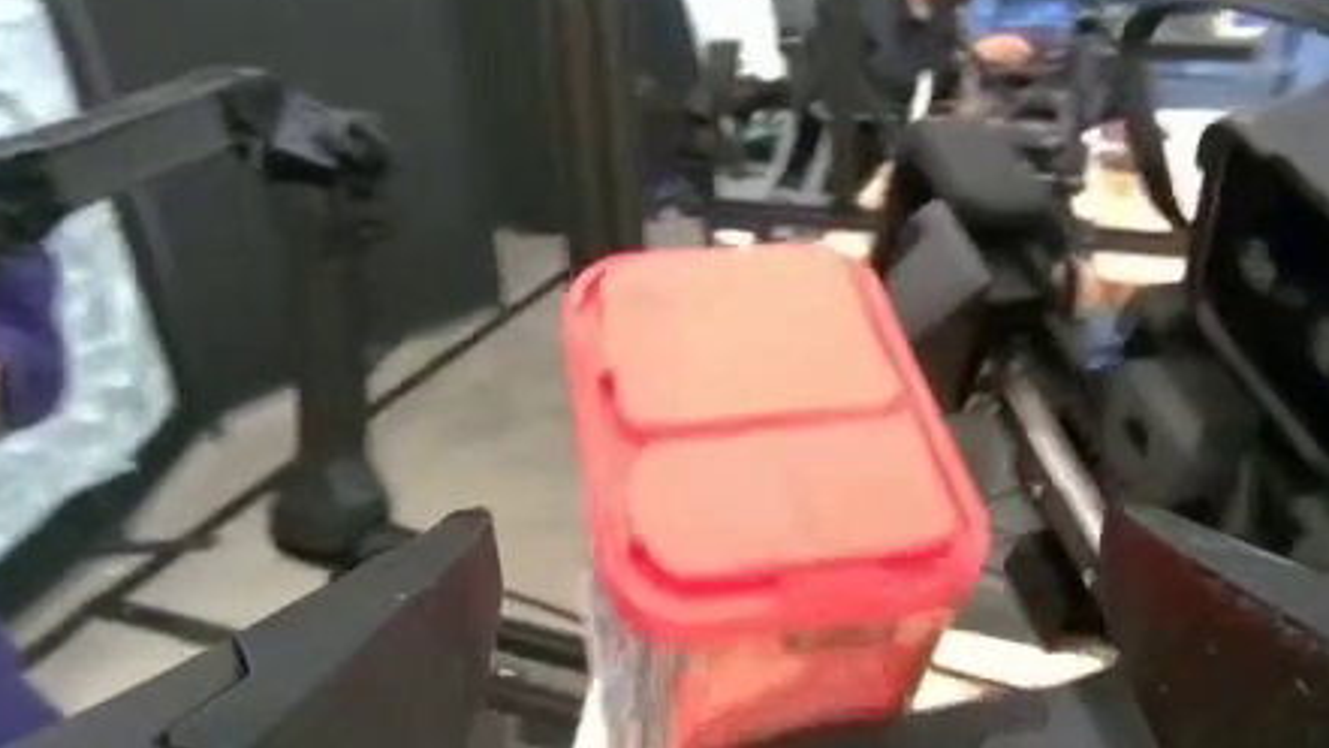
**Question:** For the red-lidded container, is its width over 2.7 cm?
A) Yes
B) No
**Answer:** A

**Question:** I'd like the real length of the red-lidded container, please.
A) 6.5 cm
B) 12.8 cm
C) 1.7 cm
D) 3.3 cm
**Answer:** A

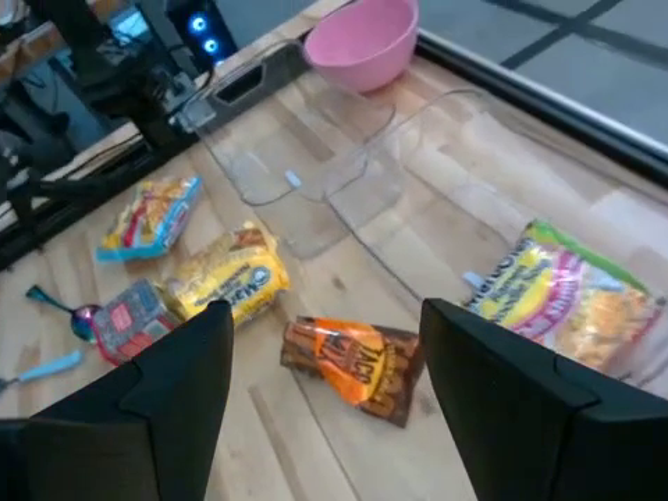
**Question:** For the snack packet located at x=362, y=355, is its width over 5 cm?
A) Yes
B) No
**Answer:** A

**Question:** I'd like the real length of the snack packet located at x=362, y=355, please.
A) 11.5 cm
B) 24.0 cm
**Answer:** A

